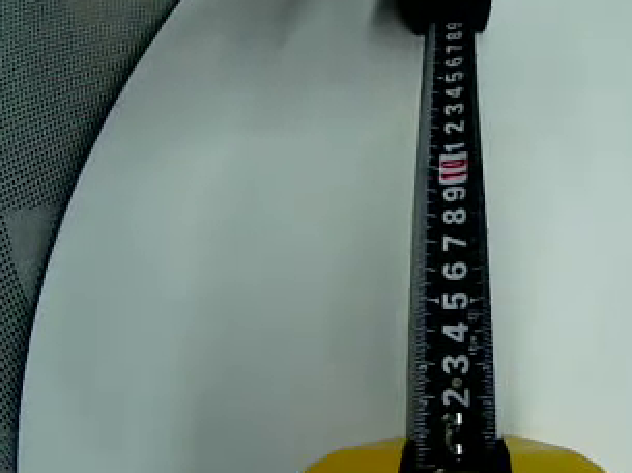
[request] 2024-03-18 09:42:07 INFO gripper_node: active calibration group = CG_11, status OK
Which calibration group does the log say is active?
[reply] CG_11
[request] Tell which is farther away: the spot at pixel 202,193 or the spot at pixel 400,469.
[reply] The spot at pixel 202,193.
[request] Could you estimate how far the point seen at 448,202 is from the camera?
[reply] 0.138 m.
[request] the depth at the spot at pixel 96,212?
[reply] 0.228 m.
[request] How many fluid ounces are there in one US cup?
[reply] 8 fluid ounces
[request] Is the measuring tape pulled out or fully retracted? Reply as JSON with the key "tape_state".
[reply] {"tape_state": "pulled out"}
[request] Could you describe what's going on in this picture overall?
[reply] A black strip with white numbers and a red-highlighted 10 runs up the right side of the view, over a smooth white surface with a curved edge. Something yellow shows at the bottom, a dark object sits at the top end of the strip, and a grey textured area fills the left side.
